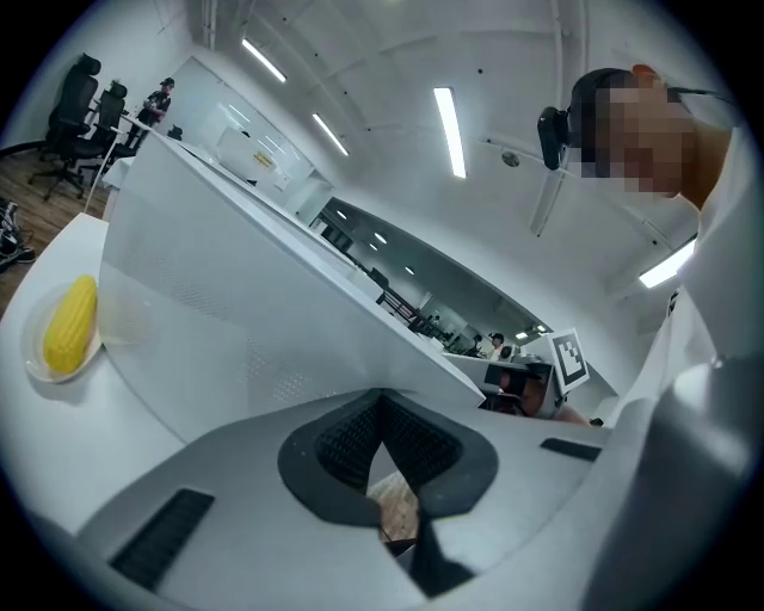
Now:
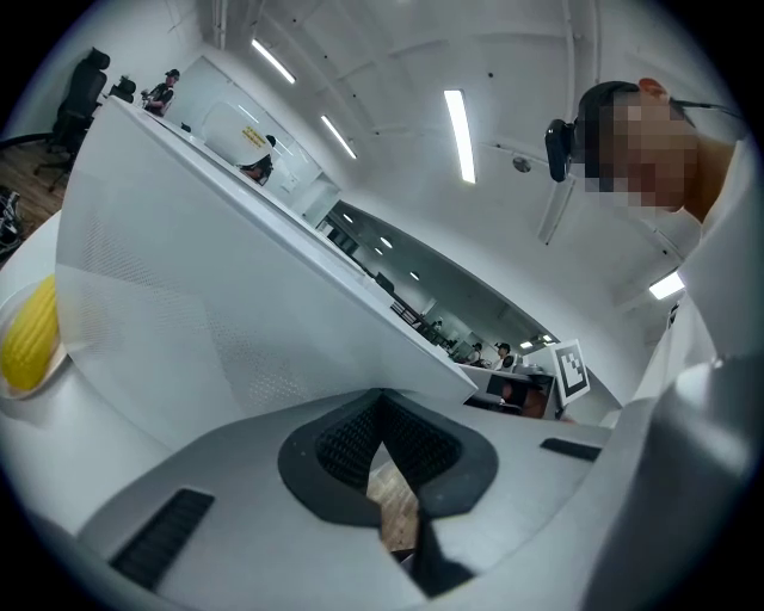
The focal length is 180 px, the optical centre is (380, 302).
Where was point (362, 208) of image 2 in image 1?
[356, 204]
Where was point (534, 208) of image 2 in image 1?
[525, 201]
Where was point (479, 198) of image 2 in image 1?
[470, 193]
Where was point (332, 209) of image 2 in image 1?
[325, 206]
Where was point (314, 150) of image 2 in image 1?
[306, 148]
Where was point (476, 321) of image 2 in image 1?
[472, 314]
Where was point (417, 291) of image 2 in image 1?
[412, 286]
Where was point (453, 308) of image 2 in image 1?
[448, 301]
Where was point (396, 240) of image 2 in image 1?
[391, 236]
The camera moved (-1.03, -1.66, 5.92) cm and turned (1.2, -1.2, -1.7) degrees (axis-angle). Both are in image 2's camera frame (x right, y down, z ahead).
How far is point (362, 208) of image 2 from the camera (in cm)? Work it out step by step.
Match in image 1: (356, 204)
Lens distortion: too large to triangulate
Depth by eye ~ 447.5 cm
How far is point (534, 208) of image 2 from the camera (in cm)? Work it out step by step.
Match in image 1: (525, 201)
Lens distortion: too large to triangulate
Depth by eye ~ 228.0 cm
